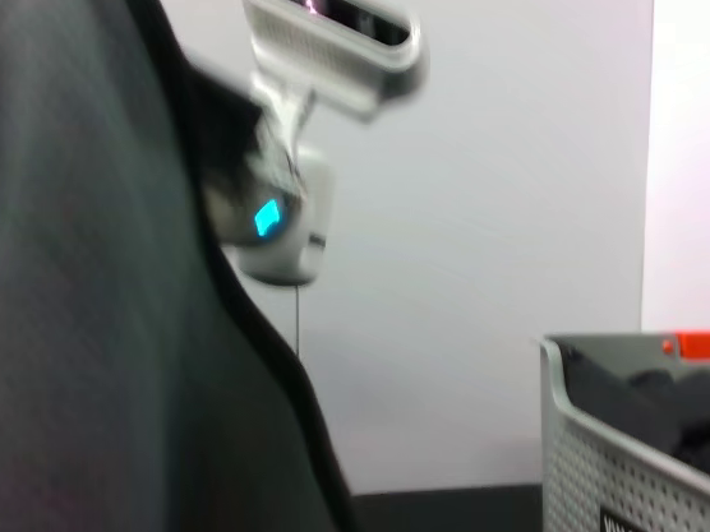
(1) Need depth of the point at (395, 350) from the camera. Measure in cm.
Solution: 82.2 centimeters
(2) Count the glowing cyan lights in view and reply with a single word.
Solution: One
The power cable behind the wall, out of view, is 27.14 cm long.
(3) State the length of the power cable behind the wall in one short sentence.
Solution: The power cable is 27.14 cm long.
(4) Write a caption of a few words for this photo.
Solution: Dark fabric beside white robotic hardware
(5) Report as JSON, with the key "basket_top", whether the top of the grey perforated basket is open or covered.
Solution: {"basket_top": "open"}
